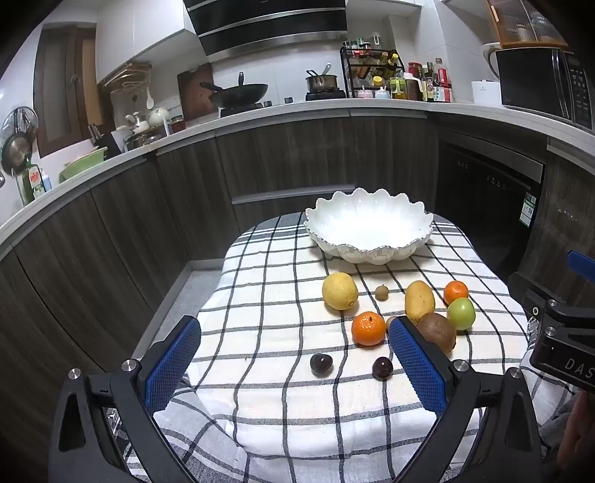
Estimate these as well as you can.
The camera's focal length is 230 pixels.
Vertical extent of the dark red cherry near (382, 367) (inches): 1
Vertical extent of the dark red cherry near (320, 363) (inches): 1
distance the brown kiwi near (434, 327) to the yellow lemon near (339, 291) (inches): 6
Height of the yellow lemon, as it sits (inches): 2
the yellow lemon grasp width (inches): 2
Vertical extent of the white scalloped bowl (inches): 3
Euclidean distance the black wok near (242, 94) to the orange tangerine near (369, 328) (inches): 46
